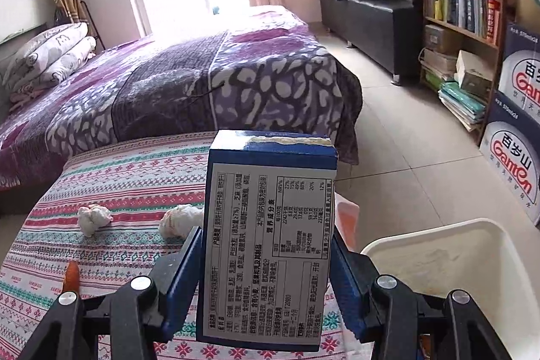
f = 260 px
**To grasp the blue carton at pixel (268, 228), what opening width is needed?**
About 5.2 cm

